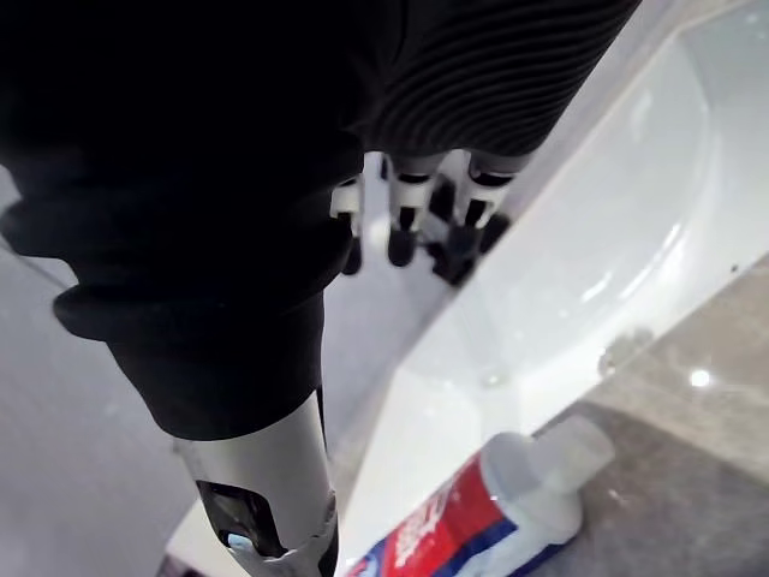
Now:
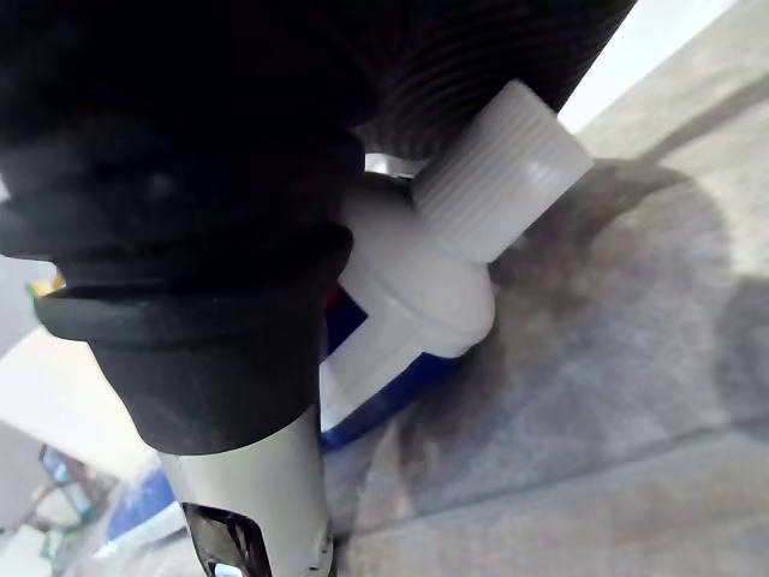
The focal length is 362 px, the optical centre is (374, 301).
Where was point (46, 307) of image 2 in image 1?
on the gripper
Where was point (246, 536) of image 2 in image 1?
on the gripper
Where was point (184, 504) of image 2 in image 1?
on the gripper
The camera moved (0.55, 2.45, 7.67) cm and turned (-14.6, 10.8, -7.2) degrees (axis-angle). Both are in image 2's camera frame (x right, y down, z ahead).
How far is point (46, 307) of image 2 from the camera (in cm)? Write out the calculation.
Match in image 1: it moves with the camera, so can't triangulate
Depth by eye ~ 6.2 cm
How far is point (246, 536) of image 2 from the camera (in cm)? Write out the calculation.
Match in image 1: it moves with the camera, so can't triangulate
Depth by eye ~ 8.5 cm
